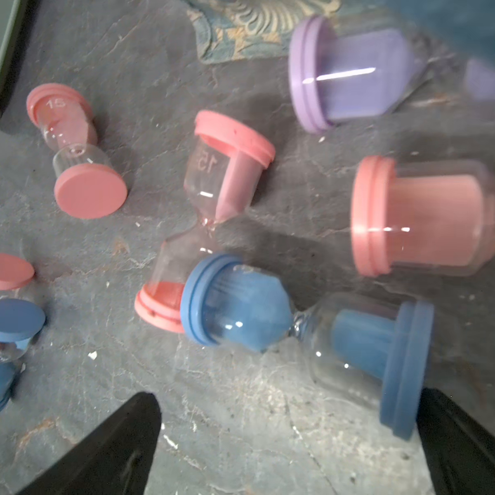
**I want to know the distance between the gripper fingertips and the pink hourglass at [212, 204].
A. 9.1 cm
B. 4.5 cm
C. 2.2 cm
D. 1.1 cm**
A.

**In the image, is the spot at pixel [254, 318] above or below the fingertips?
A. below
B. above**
B.

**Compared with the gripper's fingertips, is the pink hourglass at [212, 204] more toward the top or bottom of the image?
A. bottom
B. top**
B.

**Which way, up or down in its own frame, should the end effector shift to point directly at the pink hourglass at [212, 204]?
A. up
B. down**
A.

